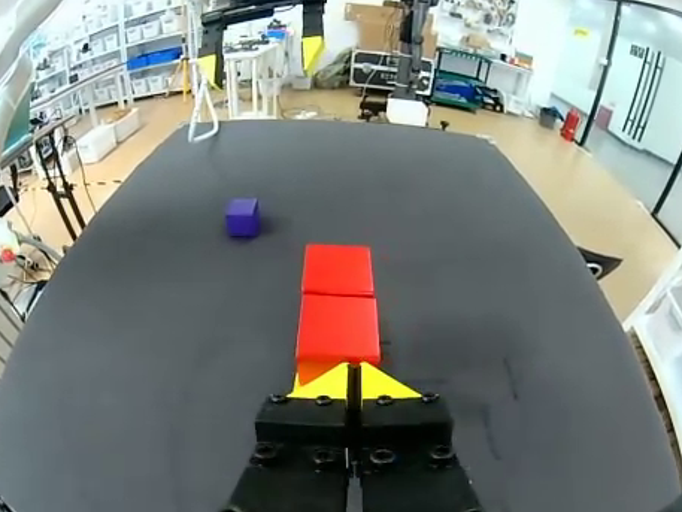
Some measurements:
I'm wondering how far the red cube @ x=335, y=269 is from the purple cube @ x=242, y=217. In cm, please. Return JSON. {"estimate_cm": 20.7}
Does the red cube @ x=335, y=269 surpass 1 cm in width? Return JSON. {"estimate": true}
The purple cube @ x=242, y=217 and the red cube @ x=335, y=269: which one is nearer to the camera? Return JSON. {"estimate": "red cube"}
